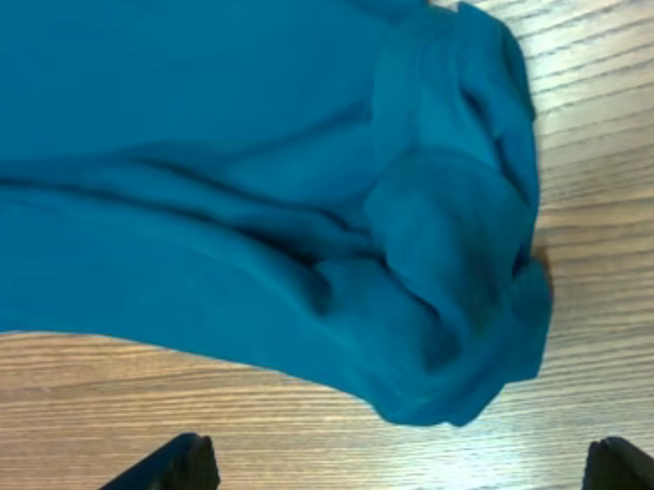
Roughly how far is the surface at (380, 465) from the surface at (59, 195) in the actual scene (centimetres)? ~26.1 cm
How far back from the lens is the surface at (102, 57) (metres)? ~0.371 m
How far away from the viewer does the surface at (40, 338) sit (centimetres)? ~43.6 cm
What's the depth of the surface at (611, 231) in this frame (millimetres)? ~296 mm
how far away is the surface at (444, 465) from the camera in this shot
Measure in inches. ~14.0 in
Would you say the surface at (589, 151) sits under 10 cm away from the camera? no
